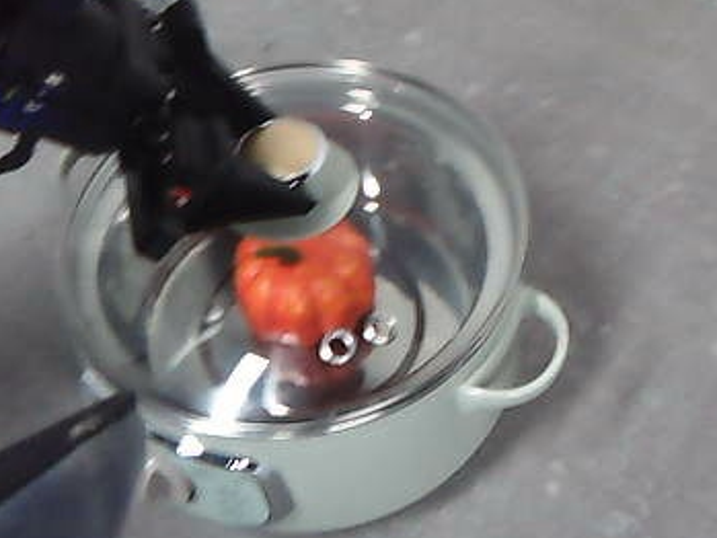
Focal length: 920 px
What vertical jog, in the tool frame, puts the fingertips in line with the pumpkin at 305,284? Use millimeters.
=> Move the gripper 135 millimeters down.
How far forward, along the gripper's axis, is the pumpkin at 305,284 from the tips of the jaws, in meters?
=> 0.348 meters.
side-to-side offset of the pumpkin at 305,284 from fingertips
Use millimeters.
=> Around 90 millimeters left.
